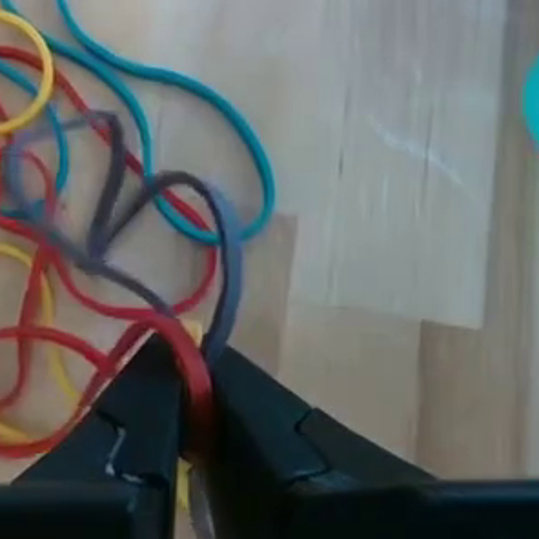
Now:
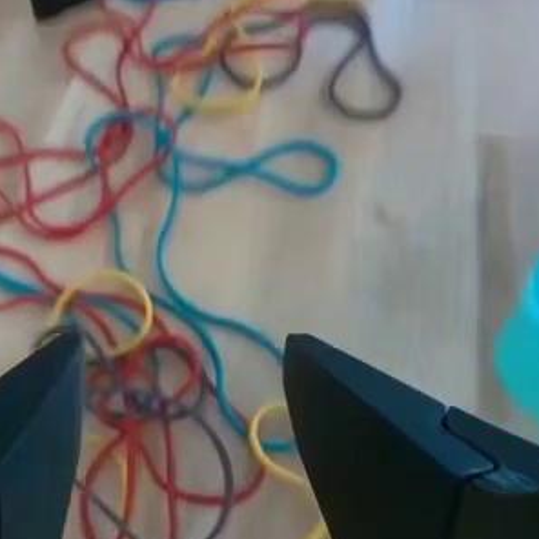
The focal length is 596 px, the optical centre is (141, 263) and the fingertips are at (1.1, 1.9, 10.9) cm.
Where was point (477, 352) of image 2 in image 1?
[500, 99]
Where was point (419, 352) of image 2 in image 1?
[422, 100]
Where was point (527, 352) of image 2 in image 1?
out of view
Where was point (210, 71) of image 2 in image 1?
out of view
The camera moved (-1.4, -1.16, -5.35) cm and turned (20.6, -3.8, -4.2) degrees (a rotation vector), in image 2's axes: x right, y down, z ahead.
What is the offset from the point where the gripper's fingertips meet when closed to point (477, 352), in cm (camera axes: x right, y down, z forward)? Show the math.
In image 1: (500, 99)
Lens distortion: small
Without the rotation = (500, 99) rotated by (-20.6, 3.8, 4.2) degrees = (550, 344)
Parallax in x = 550 − 477 = 73 px
Pixels from centre = 550 − 141 = 409 px
Depth = (focal length × move right − pixels from centre × move ahead) / parallax = (596 × (-1.4) − 409 × (-5.35)) / 73 = (-834.4 − (-2188.15)) / 73 = 1353.75 / 73 = 18.5 cm
Right of the camera = (x − centre x) × depth / focal length = (477 − 141) × 18.5 / 596 = 10.4 cm
Down from the camera = (y − centre y) × depth / focal length = (352 − 263) × 18.5 / 596 = 2.8 cm
From the fingertips = (right, down, depth) − fingertips = (10.4, 2.8, 18.5) − (1.1, 1.9, 10.9) = (9.3, 0.9, 7.6) cm
Is that point where the fingertips would close? no
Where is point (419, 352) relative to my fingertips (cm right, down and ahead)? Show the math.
In image 1: (422, 100)
Lens distortion: small
Without the rotation = (422, 100) rotated by (-20.6, 3.8, 4.2) degrees = (467, 339)
Parallax in x = 467 − 419 = 48 px
Pixels from centre = 467 − 141 = 326 px
Depth = (focal length × move right − pixels from centre × move ahead) / parallax = (596 × (-1.4) − 326 × (-5.35)) / 48 = (-834.4 − (-1744.1)) / 48 = 909.7 / 48 = 19.0 cm
Right of the camera = (x − centre x) × depth / focal length = (419 − 141) × 19.0 / 596 = 8.9 cm
Down from the camera = (y − centre y) × depth / focal length = (352 − 263) × 19.0 / 596 = 2.8 cm
From the fingertips = (right, down, depth) − fingertips = (8.9, 2.8, 19.0) − (1.1, 1.9, 10.9) = (7.8, 0.9, 8.1) cm
Is that point where the fingertips would close? no
